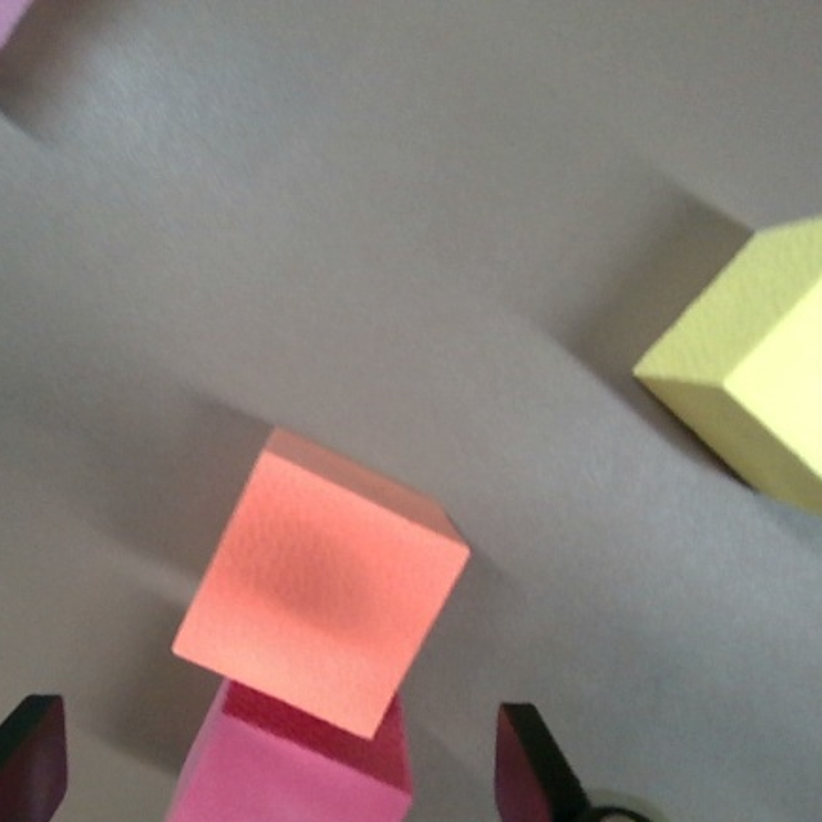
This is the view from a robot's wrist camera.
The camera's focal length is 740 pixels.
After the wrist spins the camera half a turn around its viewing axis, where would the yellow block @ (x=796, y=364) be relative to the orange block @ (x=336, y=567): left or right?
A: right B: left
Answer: B: left
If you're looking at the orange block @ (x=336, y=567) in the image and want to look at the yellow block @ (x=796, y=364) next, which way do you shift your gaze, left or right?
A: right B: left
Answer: A: right
